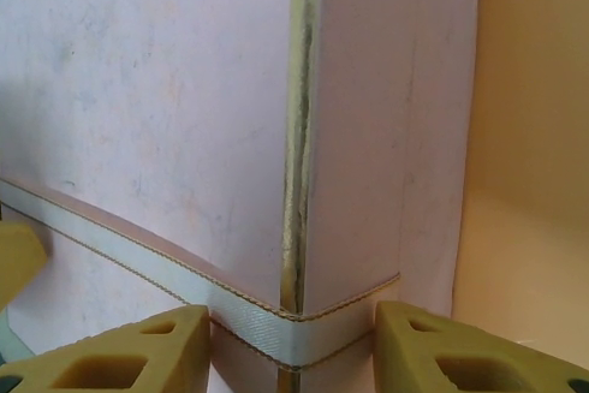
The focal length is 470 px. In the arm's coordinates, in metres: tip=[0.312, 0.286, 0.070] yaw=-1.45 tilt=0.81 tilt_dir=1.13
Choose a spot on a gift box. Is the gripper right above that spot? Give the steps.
Gift box: at (233, 52)
Where the gripper would land: (293, 325)
Error right in the image: about -0.002 m
Error up in the image: about 0.053 m
Image right, in the arm's axes = (cos(yaw), sin(yaw)) = (cos(-1.45), sin(-1.45)) = (0.121, -0.993)
Image up, in the arm's axes = (-sin(yaw), cos(yaw)) = (0.993, 0.121)
Move = error right * image right + error up * image up = -0.002 * (0.121, -0.993) + 0.053 * (0.993, 0.121) = (0.052, 0.008) m
Goal = tip + move = (0.312, 0.286) + (0.052, 0.008) = (0.364, 0.294) m
Distance to move = sqrt(0.052^2 + 0.008^2) = 0.053 m
Lined up (within 0.02 m)? 0.053 >= 0.02, so no
